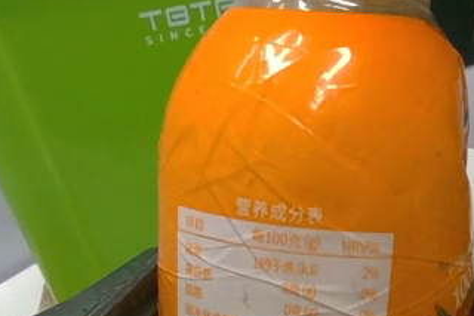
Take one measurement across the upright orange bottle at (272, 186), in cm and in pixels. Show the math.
True size ≈ 5.3 cm
Opposite edges: (159, 186), (468, 186)
Apparent size = 468 − 159 = 309 px
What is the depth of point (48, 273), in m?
0.465
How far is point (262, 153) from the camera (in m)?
0.096
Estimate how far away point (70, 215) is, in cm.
44.0
